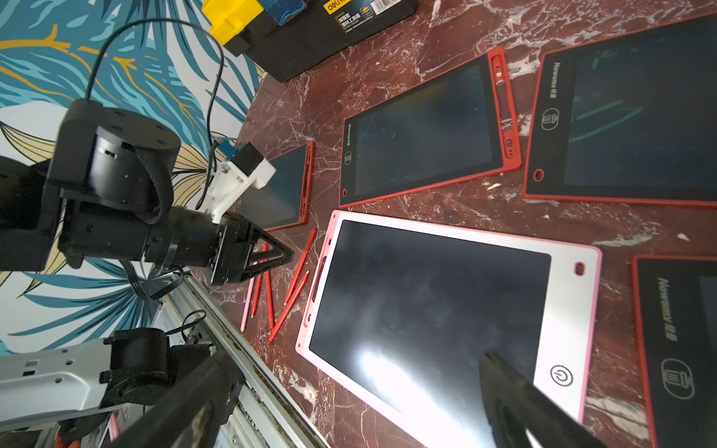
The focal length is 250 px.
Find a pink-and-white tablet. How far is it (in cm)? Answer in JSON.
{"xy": [427, 294], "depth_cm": 25.9}
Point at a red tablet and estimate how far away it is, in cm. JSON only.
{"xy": [439, 136], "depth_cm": 30.0}
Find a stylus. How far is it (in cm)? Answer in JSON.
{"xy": [297, 291], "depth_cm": 36.9}
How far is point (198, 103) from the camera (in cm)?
62.1
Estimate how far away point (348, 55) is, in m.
0.452
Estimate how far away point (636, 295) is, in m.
0.175
